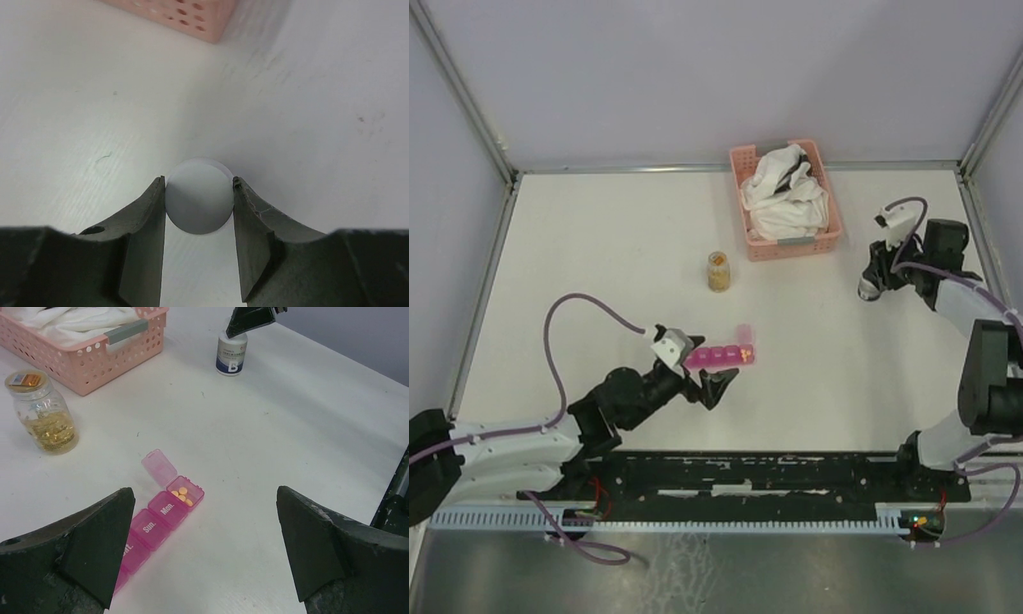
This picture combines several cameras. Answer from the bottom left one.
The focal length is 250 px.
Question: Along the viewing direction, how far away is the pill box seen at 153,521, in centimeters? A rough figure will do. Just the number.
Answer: 25

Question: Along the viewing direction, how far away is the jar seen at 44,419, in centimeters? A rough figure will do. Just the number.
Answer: 27

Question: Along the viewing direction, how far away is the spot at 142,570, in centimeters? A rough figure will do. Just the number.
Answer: 24

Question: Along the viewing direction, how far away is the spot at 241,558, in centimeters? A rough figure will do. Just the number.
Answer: 26

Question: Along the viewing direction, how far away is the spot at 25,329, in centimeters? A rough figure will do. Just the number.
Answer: 34

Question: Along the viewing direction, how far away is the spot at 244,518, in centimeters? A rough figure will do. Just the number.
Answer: 29

